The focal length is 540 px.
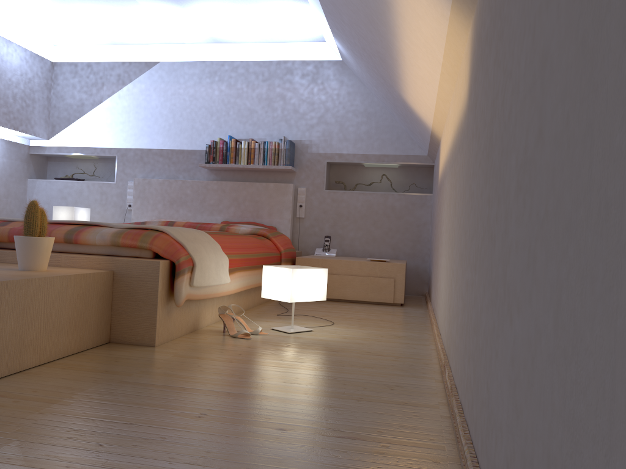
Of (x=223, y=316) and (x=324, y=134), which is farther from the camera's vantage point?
(x=324, y=134)

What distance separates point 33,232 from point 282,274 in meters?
1.14

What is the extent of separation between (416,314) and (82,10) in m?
3.87

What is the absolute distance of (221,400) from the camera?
159 cm

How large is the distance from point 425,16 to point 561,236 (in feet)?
6.02

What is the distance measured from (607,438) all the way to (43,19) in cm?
579

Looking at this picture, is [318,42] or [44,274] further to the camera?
[318,42]

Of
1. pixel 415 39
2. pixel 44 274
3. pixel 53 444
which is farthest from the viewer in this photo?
pixel 415 39

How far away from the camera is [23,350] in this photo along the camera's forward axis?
1783mm

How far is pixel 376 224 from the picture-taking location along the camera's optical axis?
16.8ft

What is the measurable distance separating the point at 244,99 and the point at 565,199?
16.6 feet

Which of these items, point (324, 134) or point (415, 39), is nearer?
point (415, 39)

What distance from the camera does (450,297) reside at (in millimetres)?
2112

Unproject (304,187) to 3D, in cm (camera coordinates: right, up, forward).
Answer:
(-9, 45, 525)

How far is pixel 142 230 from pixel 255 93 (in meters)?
3.19

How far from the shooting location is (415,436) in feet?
4.50

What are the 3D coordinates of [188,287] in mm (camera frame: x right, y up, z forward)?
(-557, -237, 2428)

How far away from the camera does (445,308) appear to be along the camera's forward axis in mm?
2407

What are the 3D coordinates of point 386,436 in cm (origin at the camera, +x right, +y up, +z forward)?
(19, -51, 136)

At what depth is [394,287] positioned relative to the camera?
4145 millimetres

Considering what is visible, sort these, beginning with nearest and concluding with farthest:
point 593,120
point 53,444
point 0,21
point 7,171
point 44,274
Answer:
point 593,120
point 53,444
point 44,274
point 0,21
point 7,171

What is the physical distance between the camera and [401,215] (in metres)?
5.07

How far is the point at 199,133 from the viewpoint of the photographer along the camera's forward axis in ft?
17.9
